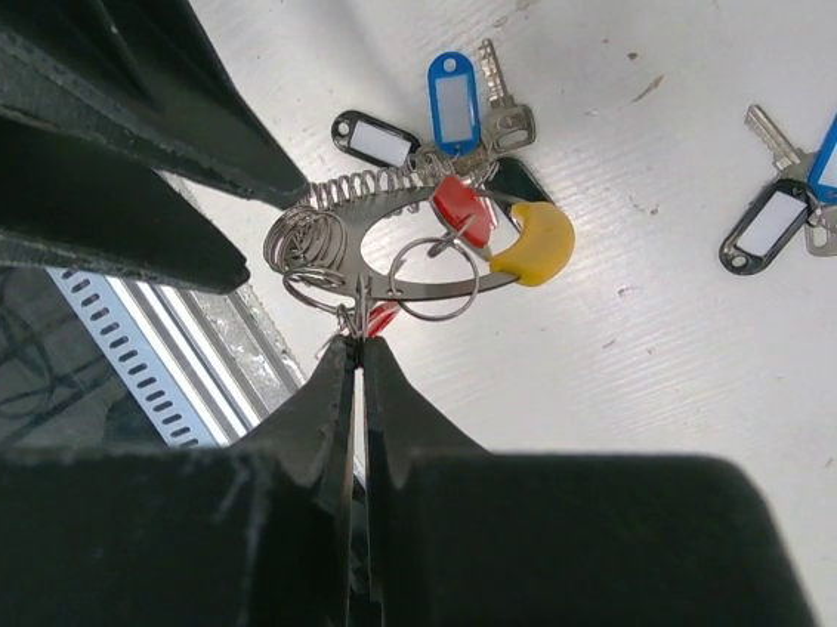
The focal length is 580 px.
How far does the red-tagged key at [457, 204] extend at its longest?
A: 21 mm
B: 42 mm
A: 21 mm
Would the blue tag at [454, 102] make it through a 40 mm-wide passage?
A: Yes
B: No
A: Yes
How wide is the red-tagged key at [457, 204], so I know how far to open the claw?
13 mm
Need depth of the red-tagged key at [457, 204] from the camera.
A: 171 mm
B: 71 mm
C: 110 mm
A: 171 mm
The blue tag at [454, 102] — real length?
A: 110 mm
B: 73 mm
C: 49 mm
D: 32 mm
C: 49 mm
